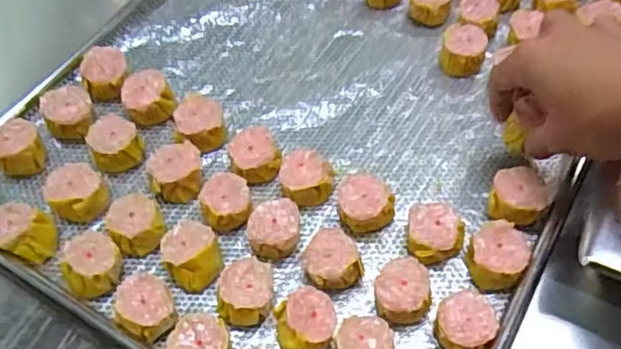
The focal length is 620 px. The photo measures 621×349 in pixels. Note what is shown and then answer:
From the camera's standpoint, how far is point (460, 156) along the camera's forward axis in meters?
0.482

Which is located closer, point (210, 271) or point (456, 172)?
point (210, 271)

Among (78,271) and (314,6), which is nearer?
(78,271)

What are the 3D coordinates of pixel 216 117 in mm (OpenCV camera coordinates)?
(-75, -45, 489)

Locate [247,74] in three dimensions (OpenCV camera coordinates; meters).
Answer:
(-0.055, -0.089, 0.544)

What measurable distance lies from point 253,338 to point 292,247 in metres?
0.067

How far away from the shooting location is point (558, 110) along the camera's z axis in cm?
36.1

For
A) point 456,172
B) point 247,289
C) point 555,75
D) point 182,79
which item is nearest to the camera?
point 555,75

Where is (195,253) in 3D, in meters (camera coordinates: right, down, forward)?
(-0.078, 0.054, 0.418)

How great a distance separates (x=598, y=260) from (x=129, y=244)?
0.305 metres

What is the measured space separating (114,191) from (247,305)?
15.6cm

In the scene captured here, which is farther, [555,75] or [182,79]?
[182,79]

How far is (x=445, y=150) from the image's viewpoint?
19.13 inches

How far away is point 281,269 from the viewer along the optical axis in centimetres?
43.9

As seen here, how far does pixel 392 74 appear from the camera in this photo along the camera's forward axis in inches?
20.98

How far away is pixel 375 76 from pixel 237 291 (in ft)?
0.763

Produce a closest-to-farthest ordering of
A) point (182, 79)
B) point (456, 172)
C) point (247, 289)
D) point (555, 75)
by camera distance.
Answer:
point (555, 75) < point (247, 289) < point (456, 172) < point (182, 79)

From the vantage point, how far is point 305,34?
56.9 cm

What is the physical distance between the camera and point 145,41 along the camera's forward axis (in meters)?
0.549

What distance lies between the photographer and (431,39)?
1.825ft

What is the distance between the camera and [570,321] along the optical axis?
42.7 centimetres

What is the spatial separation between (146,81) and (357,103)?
174 millimetres

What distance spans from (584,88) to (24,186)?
1.342ft
